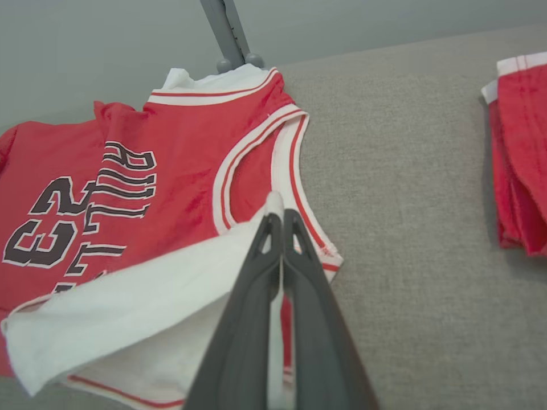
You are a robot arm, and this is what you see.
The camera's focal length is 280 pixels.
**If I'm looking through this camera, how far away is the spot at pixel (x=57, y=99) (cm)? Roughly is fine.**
82 centimetres

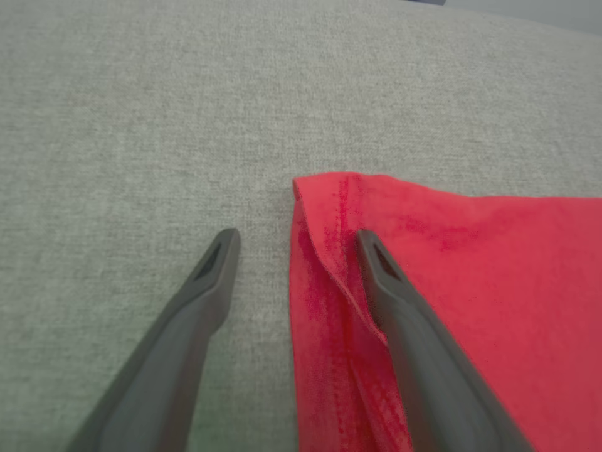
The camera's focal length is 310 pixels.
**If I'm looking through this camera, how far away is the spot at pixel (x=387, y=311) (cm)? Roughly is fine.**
8 centimetres

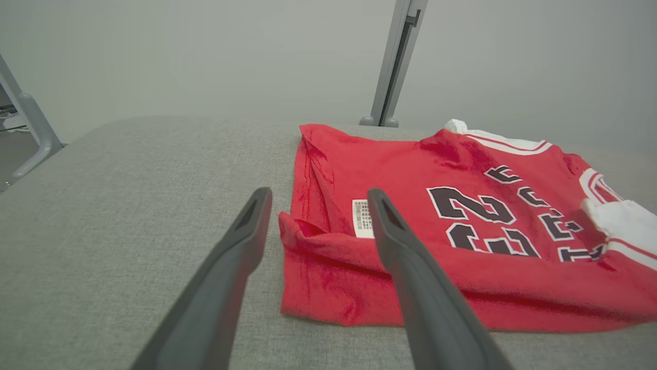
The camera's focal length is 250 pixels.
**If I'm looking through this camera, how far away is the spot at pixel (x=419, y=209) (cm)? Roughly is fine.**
25 centimetres

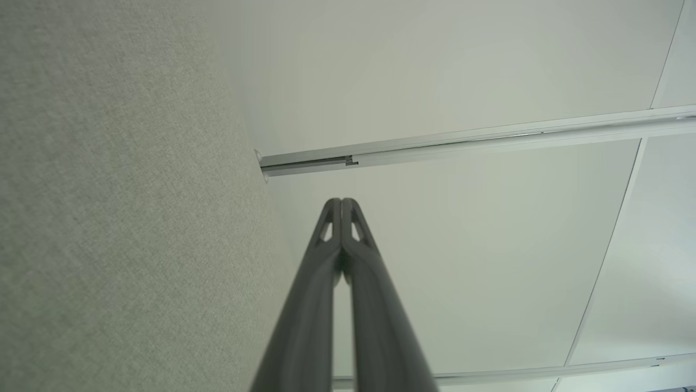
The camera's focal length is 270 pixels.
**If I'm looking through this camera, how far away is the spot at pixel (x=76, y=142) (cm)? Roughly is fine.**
15 centimetres

